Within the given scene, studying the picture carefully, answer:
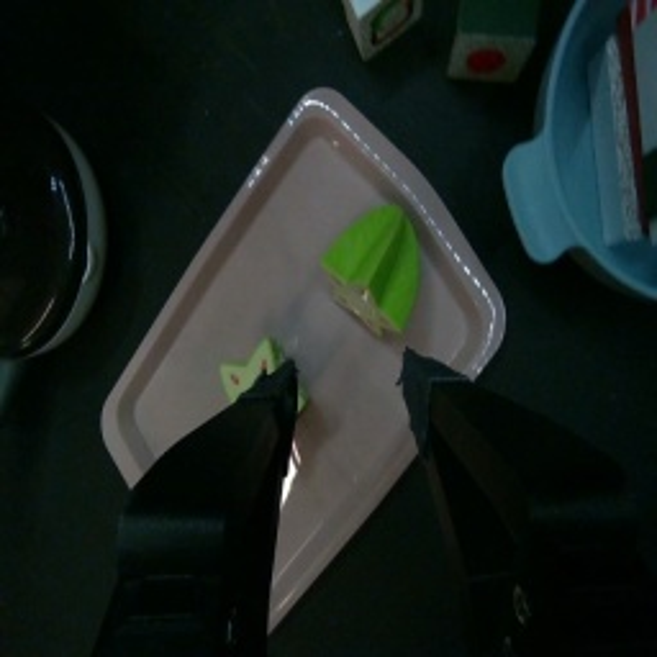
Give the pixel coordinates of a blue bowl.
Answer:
(535, 201)

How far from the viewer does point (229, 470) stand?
0.080 metres

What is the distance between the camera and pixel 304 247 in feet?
0.782

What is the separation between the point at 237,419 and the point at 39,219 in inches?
7.65

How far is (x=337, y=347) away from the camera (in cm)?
23.6

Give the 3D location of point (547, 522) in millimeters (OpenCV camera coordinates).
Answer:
(38, 26, 70)

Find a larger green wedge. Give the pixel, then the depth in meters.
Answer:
(378, 268), 0.190 meters

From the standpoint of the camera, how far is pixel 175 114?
0.250 meters

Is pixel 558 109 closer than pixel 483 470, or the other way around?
pixel 483 470

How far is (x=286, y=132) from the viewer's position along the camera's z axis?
0.229 m

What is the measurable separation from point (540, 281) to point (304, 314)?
0.132 m

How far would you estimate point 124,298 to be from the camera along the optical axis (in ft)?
0.849

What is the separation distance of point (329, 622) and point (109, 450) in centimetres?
16.0

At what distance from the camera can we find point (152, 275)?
0.837 feet

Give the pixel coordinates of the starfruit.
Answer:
[252,375]

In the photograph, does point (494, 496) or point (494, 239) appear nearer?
point (494, 496)

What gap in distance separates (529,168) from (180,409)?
8.56 inches

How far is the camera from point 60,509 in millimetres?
270

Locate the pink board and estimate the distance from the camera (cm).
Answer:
(191,386), 25.3 cm

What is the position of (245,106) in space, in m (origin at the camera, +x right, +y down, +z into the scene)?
(-0.052, -0.100, 0.243)

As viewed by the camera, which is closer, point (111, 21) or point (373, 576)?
point (373, 576)
